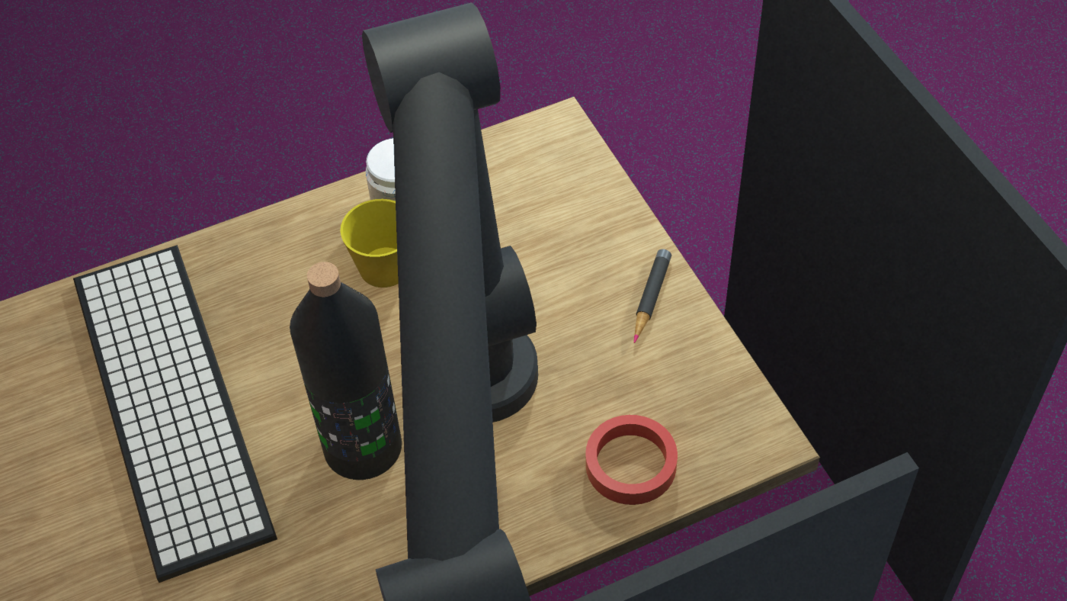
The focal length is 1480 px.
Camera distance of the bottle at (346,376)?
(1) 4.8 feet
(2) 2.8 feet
(1)
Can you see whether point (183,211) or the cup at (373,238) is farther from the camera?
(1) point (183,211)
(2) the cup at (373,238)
(1)
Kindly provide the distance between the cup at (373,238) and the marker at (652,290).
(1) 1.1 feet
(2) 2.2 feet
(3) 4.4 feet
(1)
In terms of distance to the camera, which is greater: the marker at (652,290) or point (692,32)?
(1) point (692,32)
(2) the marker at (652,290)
(1)
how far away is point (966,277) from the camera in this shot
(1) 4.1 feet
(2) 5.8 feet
(2)
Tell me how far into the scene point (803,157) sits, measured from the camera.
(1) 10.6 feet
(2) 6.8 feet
(2)
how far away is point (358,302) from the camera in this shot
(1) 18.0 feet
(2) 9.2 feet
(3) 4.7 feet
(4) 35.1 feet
(3)
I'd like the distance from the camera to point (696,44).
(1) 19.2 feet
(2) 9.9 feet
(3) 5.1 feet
(2)
